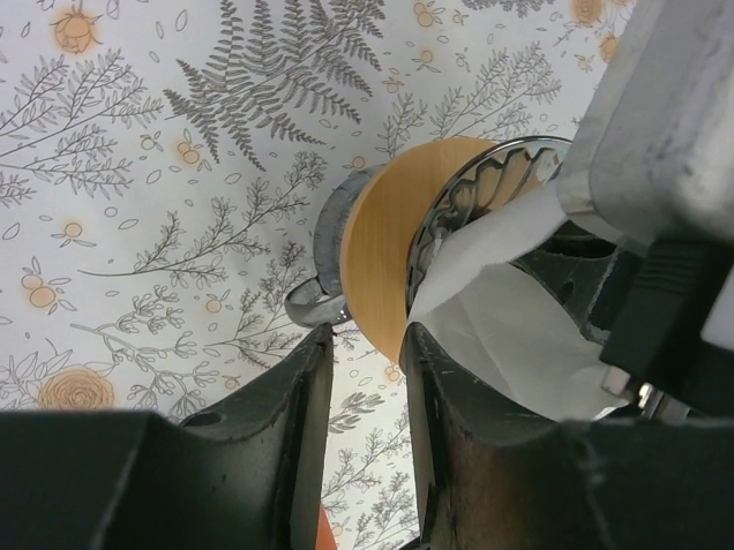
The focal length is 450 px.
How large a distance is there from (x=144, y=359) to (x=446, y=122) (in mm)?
257

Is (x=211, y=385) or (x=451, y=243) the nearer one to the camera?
(x=451, y=243)

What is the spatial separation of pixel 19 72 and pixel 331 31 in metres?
0.17

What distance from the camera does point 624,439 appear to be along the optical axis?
0.110 ft

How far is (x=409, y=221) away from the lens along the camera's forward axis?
0.22 metres

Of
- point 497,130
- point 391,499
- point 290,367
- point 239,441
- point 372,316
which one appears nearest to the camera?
point 239,441

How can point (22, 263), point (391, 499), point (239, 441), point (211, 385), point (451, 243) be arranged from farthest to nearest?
point (391, 499) → point (211, 385) → point (22, 263) → point (451, 243) → point (239, 441)

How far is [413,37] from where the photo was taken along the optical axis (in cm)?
30.5

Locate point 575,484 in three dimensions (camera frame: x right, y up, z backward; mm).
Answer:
(15, -15, -32)

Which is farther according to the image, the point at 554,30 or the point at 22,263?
the point at 554,30

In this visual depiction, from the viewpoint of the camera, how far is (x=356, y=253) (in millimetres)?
213

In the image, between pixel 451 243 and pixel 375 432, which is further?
pixel 375 432

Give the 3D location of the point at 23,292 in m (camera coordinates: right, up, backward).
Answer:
(-0.194, -0.010, -0.256)

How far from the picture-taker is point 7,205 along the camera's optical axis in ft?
0.81

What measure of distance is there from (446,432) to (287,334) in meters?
0.25

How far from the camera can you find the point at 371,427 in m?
0.34

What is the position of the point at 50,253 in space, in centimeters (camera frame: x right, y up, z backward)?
(-18.0, 1.2, -25.7)

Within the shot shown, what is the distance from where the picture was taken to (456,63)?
12.55 inches

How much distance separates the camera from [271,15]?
0.902 ft

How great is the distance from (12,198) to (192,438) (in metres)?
0.28

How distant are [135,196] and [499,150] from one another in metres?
0.21

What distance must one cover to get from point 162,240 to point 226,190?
0.05 m

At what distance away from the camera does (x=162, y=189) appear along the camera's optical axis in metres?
0.27
